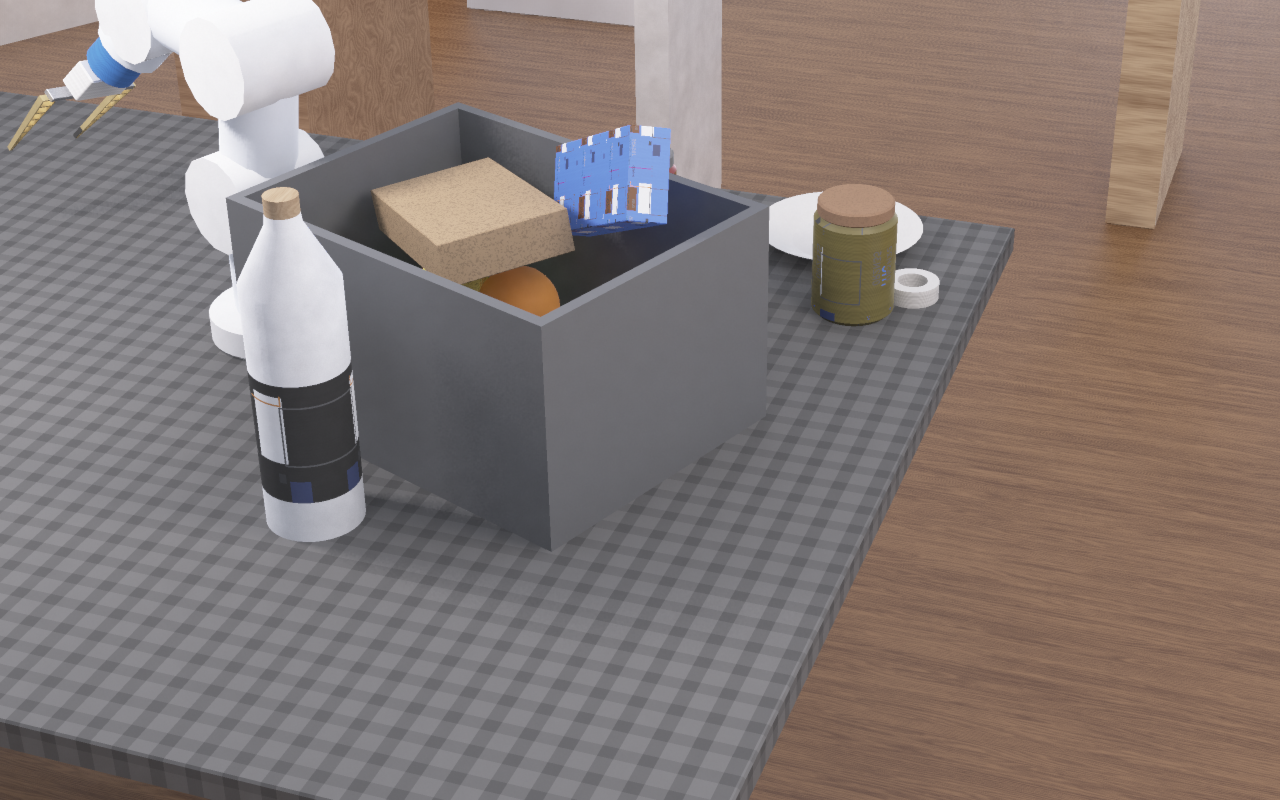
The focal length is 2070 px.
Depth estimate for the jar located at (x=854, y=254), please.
Roughly 2.1 m.
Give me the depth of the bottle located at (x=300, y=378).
Roughly 1.7 m.
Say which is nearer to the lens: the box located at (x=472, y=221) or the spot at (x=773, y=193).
The box located at (x=472, y=221).
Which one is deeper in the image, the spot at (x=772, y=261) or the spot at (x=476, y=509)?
The spot at (x=772, y=261).
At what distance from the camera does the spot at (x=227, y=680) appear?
Roughly 1.6 m.
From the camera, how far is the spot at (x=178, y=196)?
Roughly 2.4 m.
